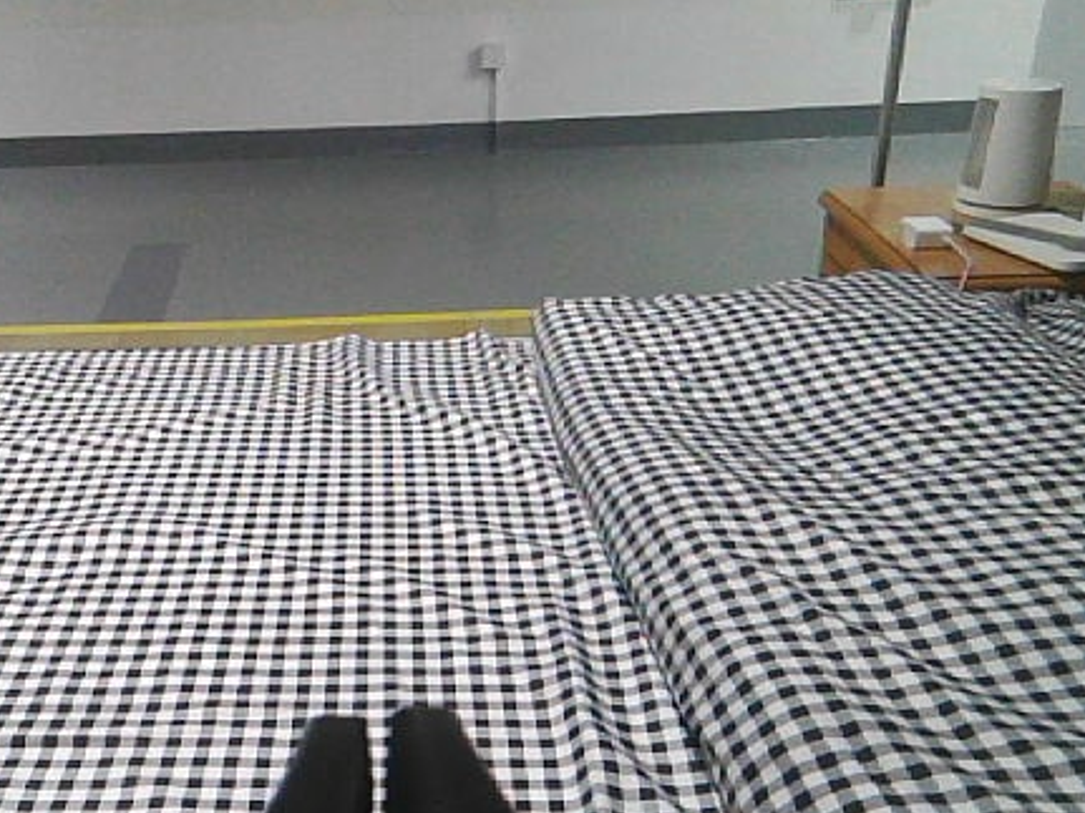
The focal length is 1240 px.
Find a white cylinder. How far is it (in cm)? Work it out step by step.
Position in the image: (1015, 117)
Opposite edges: (1001, 208), (1018, 81)
Apparent size = √((1018 − 1001)² + (208 − 81)²) = 128 px
Physical size ≈ 18.5 cm
Distance = focal length × physical size ÷ apparent size = 1240 × 18.5 ÷ 128 = 179.2 cm
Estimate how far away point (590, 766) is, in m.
0.793
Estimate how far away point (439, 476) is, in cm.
119.0
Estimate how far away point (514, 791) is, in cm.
79.0
